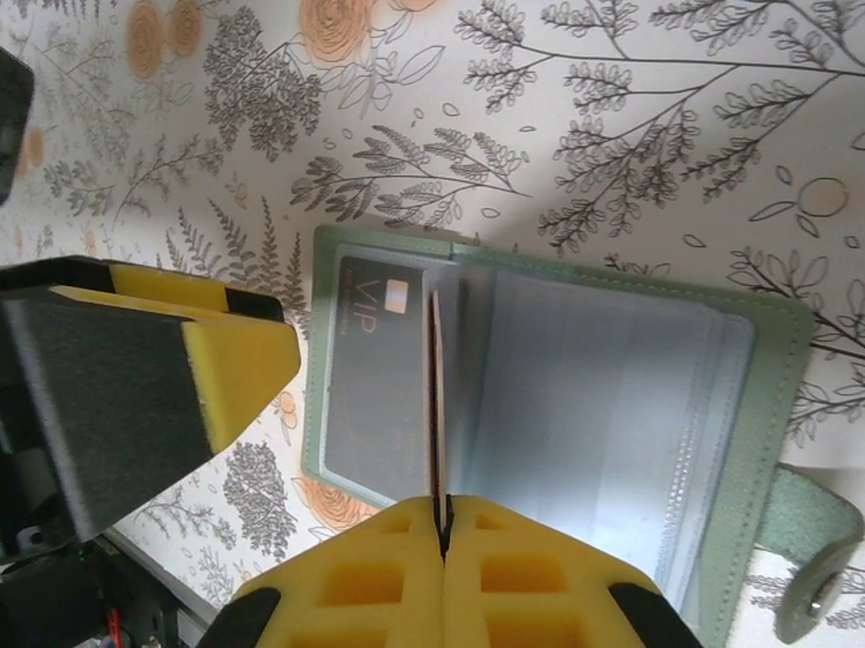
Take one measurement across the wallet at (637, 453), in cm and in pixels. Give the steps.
Actual size ≈ 16.7 cm
Endpoints: (306, 396), (816, 485)
Apparent size = √((816 − 306)² + (485 − 396)²) = 518 px
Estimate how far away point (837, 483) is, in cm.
12.3
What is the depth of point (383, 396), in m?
0.19
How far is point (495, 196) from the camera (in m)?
0.17
